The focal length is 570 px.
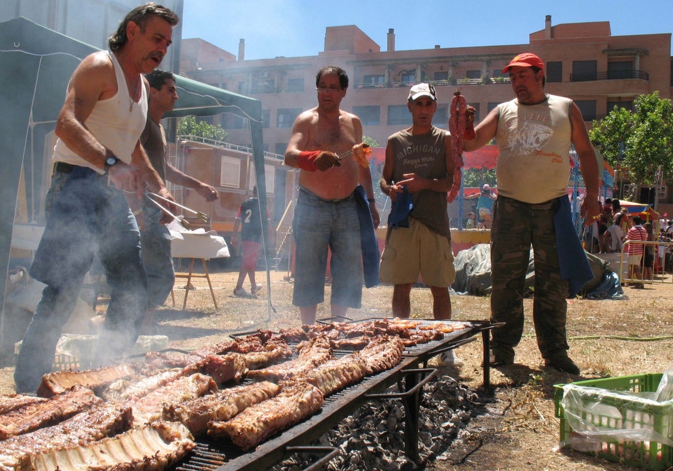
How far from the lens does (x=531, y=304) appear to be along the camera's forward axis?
909cm

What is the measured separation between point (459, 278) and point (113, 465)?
32.6ft

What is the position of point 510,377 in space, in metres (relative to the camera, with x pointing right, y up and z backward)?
(1.33, -1.09, -4.36)

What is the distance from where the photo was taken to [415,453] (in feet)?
8.99

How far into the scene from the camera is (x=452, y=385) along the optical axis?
12.6ft

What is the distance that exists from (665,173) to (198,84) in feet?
133

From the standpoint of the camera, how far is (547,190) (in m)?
4.42

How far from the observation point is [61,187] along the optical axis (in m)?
3.11

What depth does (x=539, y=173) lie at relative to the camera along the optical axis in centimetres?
441

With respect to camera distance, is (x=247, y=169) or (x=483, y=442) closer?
(x=483, y=442)

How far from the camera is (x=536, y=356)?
16.6 feet

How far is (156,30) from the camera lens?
10.4 feet

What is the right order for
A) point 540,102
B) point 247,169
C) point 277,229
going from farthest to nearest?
point 247,169, point 277,229, point 540,102

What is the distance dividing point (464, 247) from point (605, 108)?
40187mm

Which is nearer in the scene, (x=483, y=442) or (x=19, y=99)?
(x=483, y=442)

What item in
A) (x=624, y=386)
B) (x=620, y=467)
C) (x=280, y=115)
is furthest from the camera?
(x=280, y=115)

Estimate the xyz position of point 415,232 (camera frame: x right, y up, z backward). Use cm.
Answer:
(67, 3, -476)

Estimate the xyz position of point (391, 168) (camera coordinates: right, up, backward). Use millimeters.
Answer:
(492, 593, -5021)

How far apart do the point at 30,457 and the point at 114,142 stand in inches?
91.3

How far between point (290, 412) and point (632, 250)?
45.4 ft

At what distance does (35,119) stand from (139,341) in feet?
15.3

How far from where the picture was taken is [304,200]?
470cm

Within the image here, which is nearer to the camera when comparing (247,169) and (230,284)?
(230,284)
